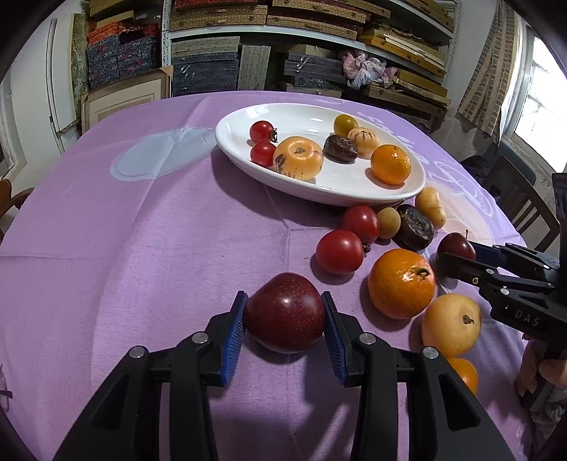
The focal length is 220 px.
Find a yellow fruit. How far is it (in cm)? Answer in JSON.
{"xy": [451, 325], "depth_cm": 9.5}
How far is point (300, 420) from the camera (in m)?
0.086
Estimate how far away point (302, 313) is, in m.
0.095
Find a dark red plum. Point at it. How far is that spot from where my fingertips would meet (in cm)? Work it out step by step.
Where the fingertips would meet: pixel (284, 298), depth ≈ 13.1 cm
Dark red plum: pixel (285, 312), depth ≈ 9.4 cm
Ahead = object depth − fingertip depth = 9.4 − 13.1 = -3.7 cm
Right of the fingertips ≈ 0.1 cm
Down from the fingertips ≈ -0.3 cm
Total distance = √(ahead² + right² + down²) = √((-3.7)² + 0.1² + (-0.3)²) = 3.7 cm
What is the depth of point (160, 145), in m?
0.257
